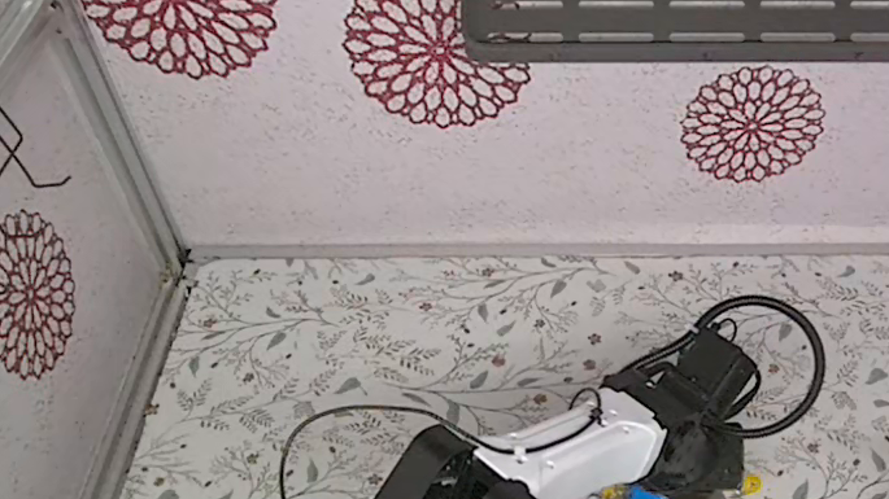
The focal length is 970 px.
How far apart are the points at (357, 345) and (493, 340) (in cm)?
16.2
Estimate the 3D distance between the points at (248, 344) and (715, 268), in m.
0.578
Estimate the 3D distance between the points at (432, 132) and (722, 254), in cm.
39.8
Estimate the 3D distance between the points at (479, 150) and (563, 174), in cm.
10.7
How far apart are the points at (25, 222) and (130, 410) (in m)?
0.265
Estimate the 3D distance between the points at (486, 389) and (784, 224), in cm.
46.1
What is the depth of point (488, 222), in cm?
125.5
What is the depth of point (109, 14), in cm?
102.0
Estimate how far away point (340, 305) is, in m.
1.189
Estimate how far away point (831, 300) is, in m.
1.194
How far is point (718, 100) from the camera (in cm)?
112.4
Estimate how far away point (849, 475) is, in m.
1.033
